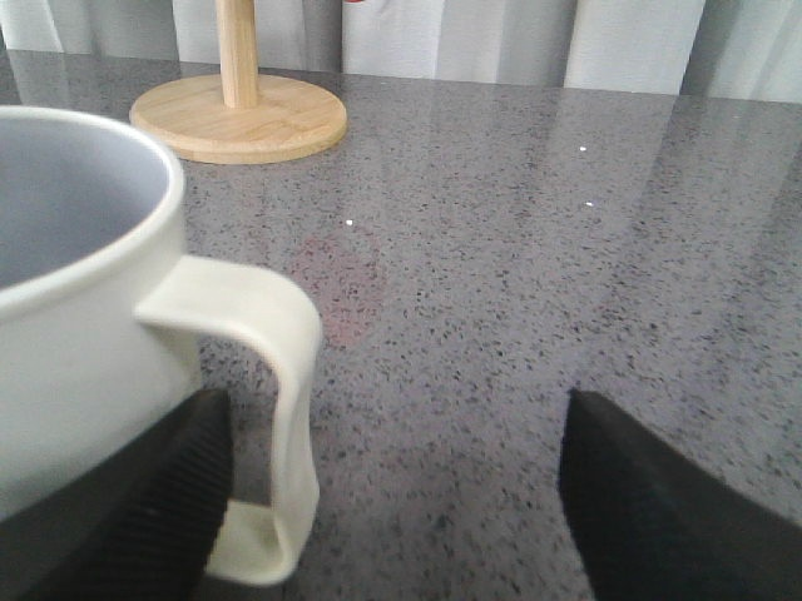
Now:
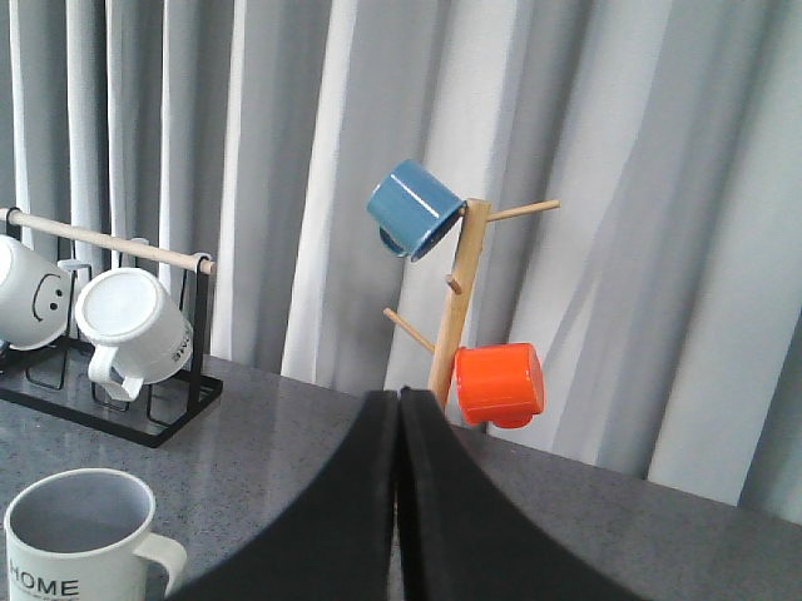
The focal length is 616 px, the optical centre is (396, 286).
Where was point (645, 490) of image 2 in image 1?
[566, 95]
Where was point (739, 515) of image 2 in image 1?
[682, 101]
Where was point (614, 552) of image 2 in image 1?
[543, 154]
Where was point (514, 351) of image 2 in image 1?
out of view
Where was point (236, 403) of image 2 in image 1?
out of view
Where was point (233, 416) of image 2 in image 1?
out of view
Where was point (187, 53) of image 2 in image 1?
out of view
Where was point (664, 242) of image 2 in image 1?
out of view
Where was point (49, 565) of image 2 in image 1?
out of view
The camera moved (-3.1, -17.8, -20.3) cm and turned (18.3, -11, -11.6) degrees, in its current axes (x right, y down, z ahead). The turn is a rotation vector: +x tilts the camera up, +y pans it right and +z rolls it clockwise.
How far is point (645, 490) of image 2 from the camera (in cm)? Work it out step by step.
Match in image 1: (566, 95)
Lens distortion: small
Corrected for the turn = (566, 95) rotated by (-18.3, 11, 11.6) degrees = (710, 342)
Shift in y = 342 − 490 = -148 px
Pixels from centre = 342 − 286 = 56 px
Depth = (focal length × move down − pixels from centre × move ahead) / shift = (616 × (-17.8) − 56 × (-20.3)) / (-148) = (-10964.8 − (-1136.8)) / (-148) = -9828 / (-148) = 66.4 cm
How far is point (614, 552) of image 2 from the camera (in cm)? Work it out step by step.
Match in image 1: (543, 154)
Lens distortion: small
Corrected for the turn = (543, 154) rotated by (-18.3, 11, 11.6) degrees = (679, 397)
Shift in y = 397 − 552 = -155 px
Pixels from centre = 397 − 286 = 111 px
Depth = (focal length × move down − pixels from centre × move ahead) / shift = (616 × (-17.8) − 111 × (-20.3)) / (-155) = (-10964.8 − (-2253.3)) / (-155) = -8711.5 / (-155) = 56.2 cm
